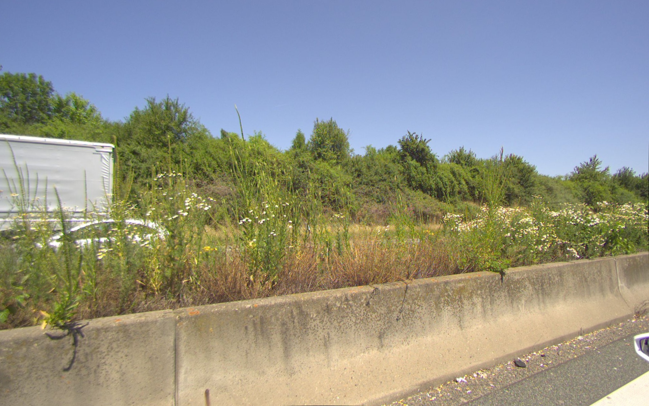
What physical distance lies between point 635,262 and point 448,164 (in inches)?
1491

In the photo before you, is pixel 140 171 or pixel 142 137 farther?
pixel 142 137

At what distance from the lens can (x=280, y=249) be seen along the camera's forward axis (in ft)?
12.1

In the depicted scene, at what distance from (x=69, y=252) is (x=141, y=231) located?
71 cm

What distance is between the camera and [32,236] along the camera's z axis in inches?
89.1

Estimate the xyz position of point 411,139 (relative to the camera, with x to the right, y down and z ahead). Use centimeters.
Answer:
(999, -752, 3930)

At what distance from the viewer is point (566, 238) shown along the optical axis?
18.1 ft

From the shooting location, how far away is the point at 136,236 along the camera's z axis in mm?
2813

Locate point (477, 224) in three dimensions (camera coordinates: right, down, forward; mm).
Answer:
(1937, 234, 4282)

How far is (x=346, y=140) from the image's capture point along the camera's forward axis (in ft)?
129

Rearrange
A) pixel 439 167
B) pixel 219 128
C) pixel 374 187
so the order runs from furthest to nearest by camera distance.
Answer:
pixel 439 167 > pixel 219 128 > pixel 374 187

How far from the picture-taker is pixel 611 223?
17.8 feet

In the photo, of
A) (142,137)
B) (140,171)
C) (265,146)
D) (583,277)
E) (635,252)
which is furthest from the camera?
(265,146)

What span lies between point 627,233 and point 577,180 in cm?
6217

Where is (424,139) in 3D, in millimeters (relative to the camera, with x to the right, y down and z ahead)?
(11179, -7180, 38012)

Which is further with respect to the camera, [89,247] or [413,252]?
[413,252]

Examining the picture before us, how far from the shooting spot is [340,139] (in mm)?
36098

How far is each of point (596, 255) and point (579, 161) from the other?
72.8 m

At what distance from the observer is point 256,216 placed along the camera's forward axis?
274cm

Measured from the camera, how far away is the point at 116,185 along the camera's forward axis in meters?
2.47

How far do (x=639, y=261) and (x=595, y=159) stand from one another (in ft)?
240

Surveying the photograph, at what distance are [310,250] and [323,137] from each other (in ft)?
102
